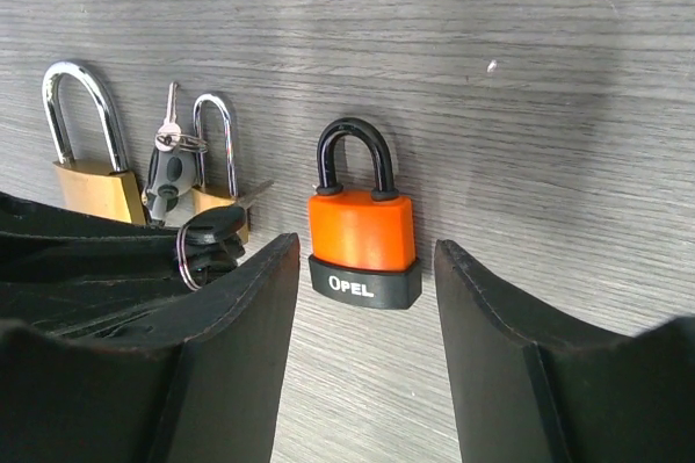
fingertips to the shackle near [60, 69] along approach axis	5 in.
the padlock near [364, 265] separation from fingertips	1 in.
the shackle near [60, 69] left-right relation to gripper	Left.
